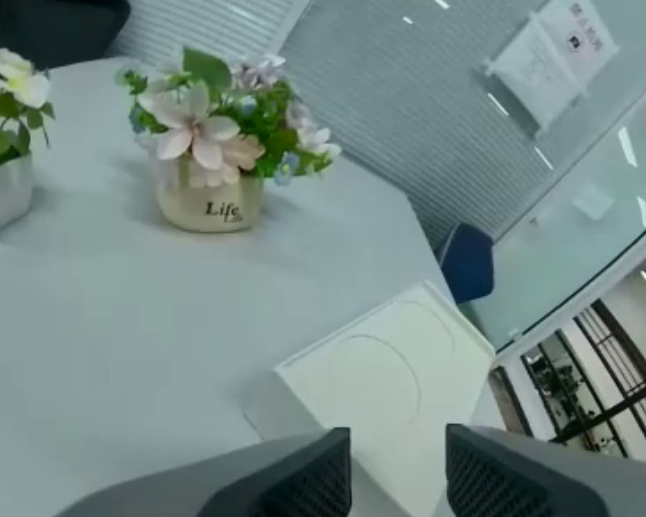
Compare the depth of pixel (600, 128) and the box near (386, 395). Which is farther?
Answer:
Pixel (600, 128).
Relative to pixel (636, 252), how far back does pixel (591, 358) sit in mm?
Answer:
Roughly 370 mm.
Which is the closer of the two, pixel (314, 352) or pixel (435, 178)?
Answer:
Pixel (314, 352).
